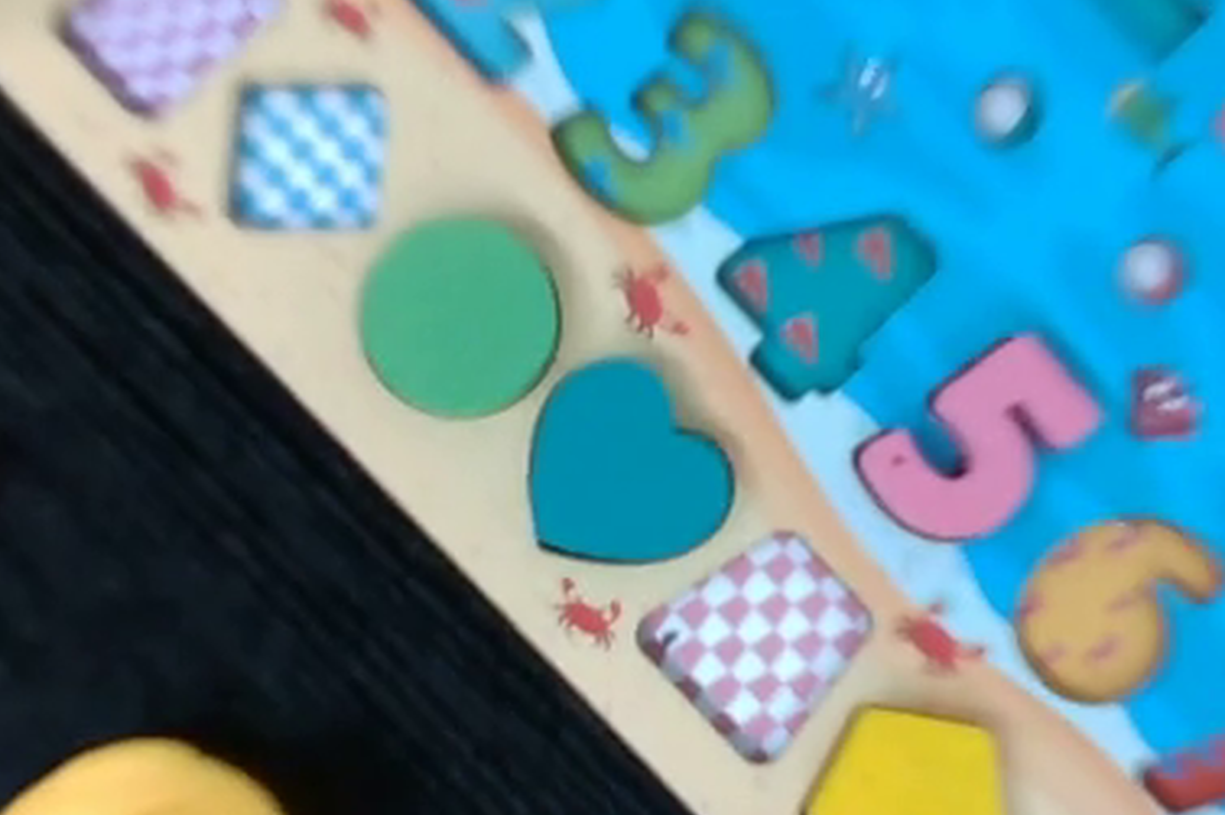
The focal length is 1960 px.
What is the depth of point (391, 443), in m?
0.343
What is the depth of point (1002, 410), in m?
0.353
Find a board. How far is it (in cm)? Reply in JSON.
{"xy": [956, 358], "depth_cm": 35.3}
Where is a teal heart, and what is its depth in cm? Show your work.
Pixel: (625, 488)
Endpoints: (631, 362), (631, 563)
Span in the image = 563 − 362 = 201 px
True span ≈ 3.5 cm
Depth = focal length × true span ÷ span in the image = 1960 × 3.5 ÷ 201 = 34.1 cm
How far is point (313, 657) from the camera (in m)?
0.342
